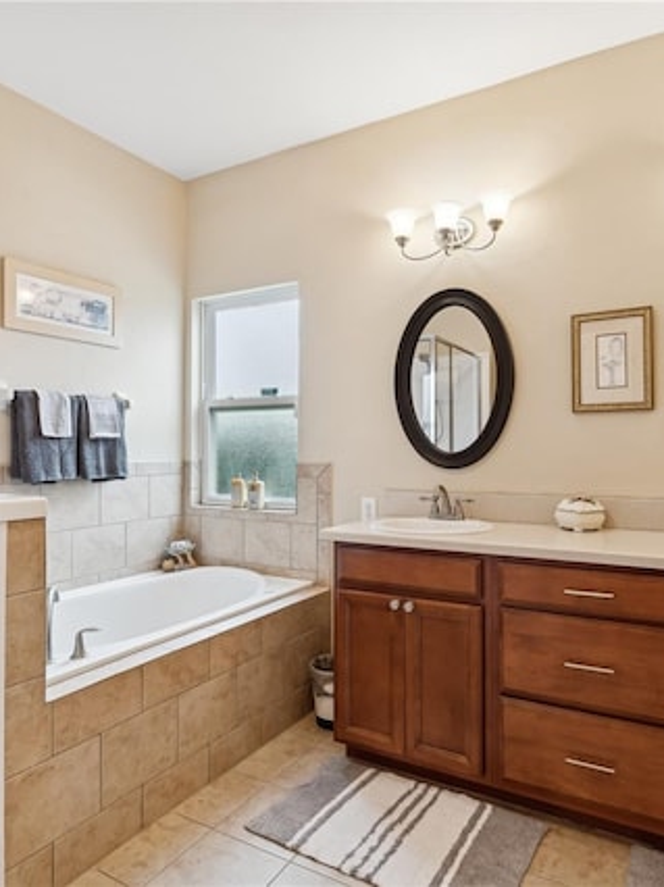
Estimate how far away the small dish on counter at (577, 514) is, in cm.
225.4
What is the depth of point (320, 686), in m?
2.656
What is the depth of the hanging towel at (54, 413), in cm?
268.4
